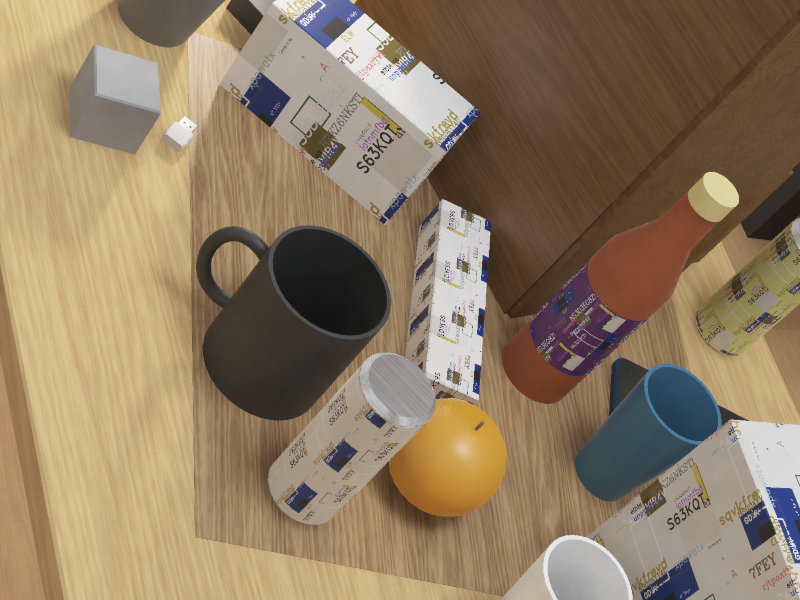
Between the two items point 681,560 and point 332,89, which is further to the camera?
point 332,89

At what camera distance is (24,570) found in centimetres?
203.5

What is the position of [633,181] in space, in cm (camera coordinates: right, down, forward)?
(16.6, -8.4, 120.8)

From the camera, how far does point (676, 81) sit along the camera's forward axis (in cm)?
116.6

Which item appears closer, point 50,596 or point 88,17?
point 50,596

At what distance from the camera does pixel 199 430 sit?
110.5 cm

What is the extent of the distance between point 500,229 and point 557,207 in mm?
64

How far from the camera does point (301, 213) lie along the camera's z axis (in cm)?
127.1

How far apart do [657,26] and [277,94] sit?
11.63 inches

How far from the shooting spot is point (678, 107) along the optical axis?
1.168m

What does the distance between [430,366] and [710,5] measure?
31.2 cm

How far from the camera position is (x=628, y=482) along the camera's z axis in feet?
4.051

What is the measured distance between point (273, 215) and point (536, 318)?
0.687 feet

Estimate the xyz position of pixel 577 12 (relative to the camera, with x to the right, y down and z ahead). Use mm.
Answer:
(128, -208, 1227)

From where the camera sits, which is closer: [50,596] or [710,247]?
[50,596]

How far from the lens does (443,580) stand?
113.7 centimetres

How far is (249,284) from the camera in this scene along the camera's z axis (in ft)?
3.605
